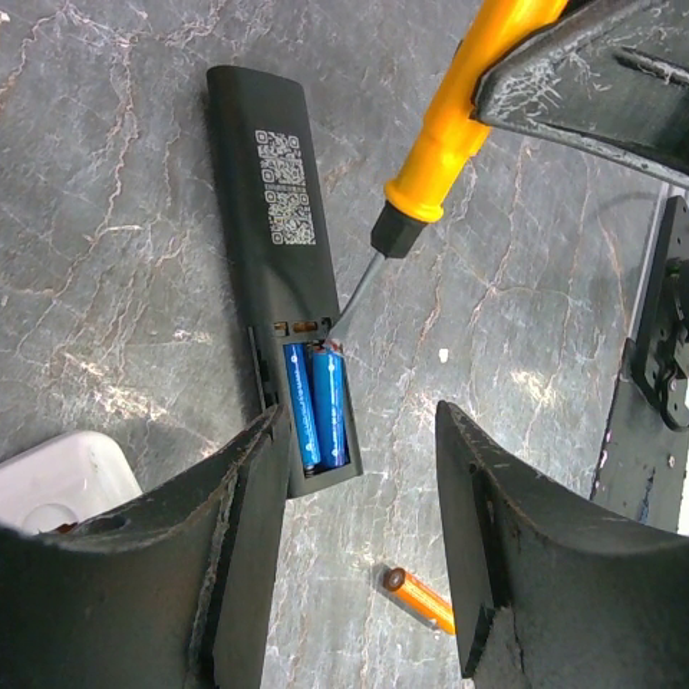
Query: Is the blue battery near (x=300, y=401) positioned to the left or right of the gripper in this frame?
Result: Should be left.
Query: Say whether the arm needs to shift left or right to align with the screwdriver near (x=451, y=137).
Result: Hmm, right.
Query: If the gripper moves 2 inches in the direction it points, is it still short of the blue battery near (x=300, y=401), or not?
Result: no
Query: how far away is the screwdriver near (x=451, y=137) from the camera in this shot
Measure in inches.
Result: 5.7 inches from the camera.
